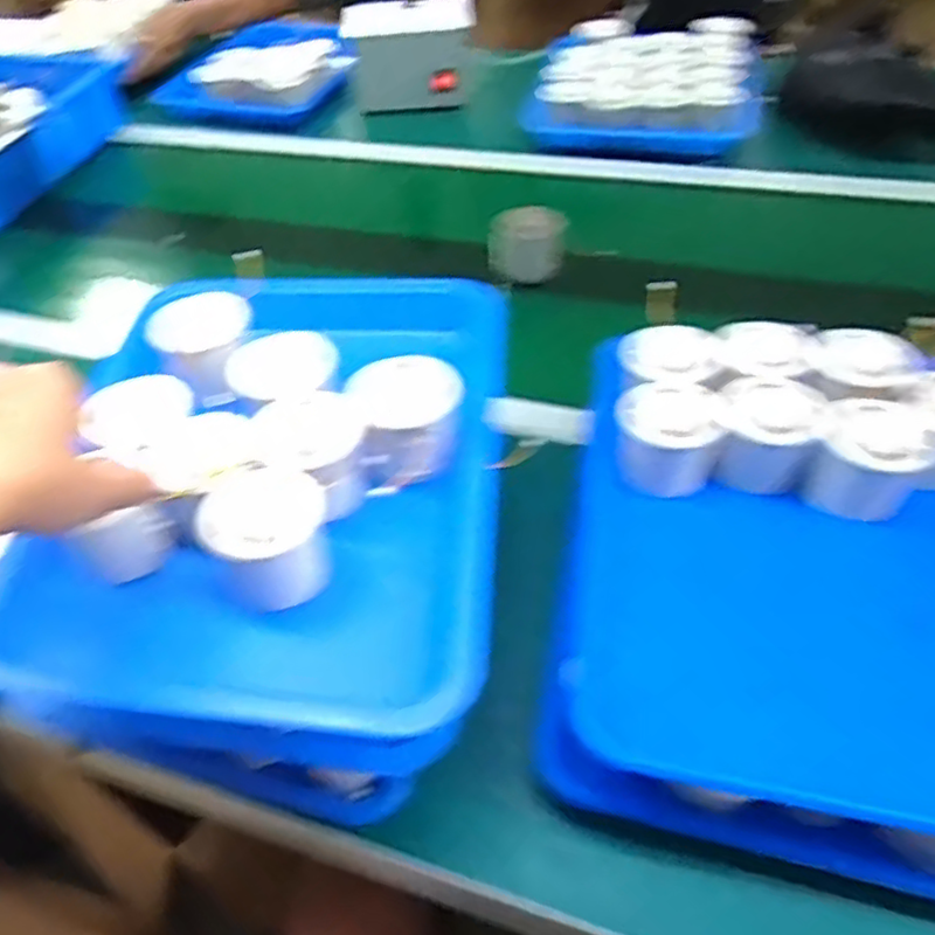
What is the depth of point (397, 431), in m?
0.438
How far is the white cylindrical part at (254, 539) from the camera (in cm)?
42.1
